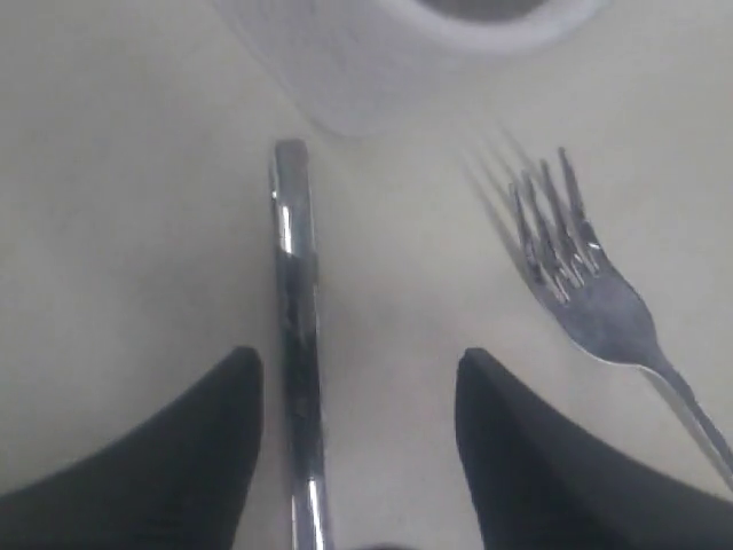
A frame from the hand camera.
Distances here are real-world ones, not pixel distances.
Between point <349, 492> and point <557, 71>, what's the distance?
=> 16 centimeters
Find the distance between point <557, 71> and the camera.
=> 21 centimeters
Q: distance between point <397, 425> and point <435, 314>?
=> 4 centimeters
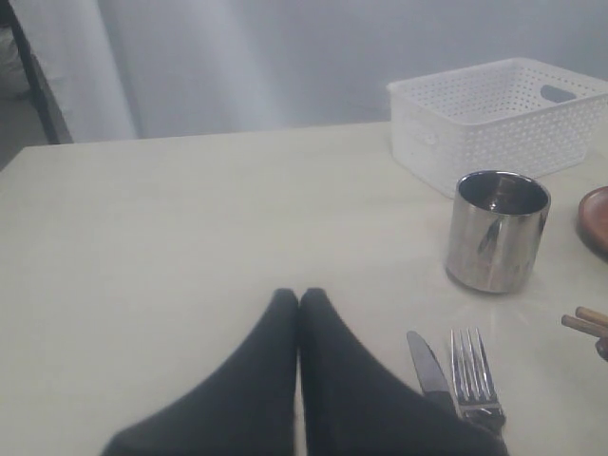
Between point <393, 420> and point <122, 358>, what's the distance?
=> 34 centimeters
Find the distance between point <122, 358> and the camera.
=> 35 centimeters
Q: distance between point <455, 117> and point <81, 294>?
=> 49 centimeters
